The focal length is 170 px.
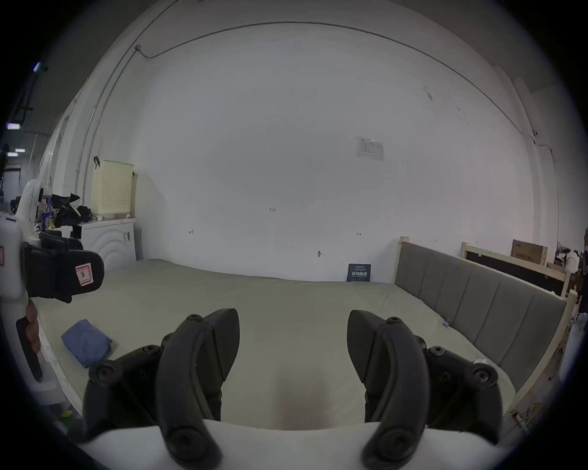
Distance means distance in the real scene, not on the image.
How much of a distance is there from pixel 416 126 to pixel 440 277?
123.4cm

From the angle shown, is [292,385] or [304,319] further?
[304,319]

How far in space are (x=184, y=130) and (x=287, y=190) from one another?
106.4cm

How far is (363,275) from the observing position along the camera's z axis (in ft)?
3.897

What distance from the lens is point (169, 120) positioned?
1.098 metres

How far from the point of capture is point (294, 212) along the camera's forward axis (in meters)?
1.160

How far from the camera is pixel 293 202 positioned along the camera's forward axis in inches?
45.41

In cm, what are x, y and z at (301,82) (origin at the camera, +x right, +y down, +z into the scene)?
(6.2, -123.4, 104.2)

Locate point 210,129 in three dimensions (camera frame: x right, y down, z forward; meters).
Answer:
(-0.656, -0.834, 1.106)

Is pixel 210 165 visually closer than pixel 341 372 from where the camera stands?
No

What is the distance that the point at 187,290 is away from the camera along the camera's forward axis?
0.812 m

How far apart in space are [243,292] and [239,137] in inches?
41.96

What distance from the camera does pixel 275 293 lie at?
933 millimetres

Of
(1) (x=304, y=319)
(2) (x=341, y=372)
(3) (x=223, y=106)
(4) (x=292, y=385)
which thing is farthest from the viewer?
(3) (x=223, y=106)

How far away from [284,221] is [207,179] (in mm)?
669

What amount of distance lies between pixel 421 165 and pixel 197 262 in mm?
1947

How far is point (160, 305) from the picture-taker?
60.0 cm

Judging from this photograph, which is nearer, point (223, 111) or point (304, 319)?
point (304, 319)

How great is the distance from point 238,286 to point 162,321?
506 millimetres

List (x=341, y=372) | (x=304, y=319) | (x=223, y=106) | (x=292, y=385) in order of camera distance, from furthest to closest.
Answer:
(x=223, y=106) > (x=304, y=319) > (x=341, y=372) > (x=292, y=385)

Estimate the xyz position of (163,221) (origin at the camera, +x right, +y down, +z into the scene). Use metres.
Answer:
(-1.093, -0.115, 1.196)

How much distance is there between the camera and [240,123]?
3.603ft

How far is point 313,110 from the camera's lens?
1.076m
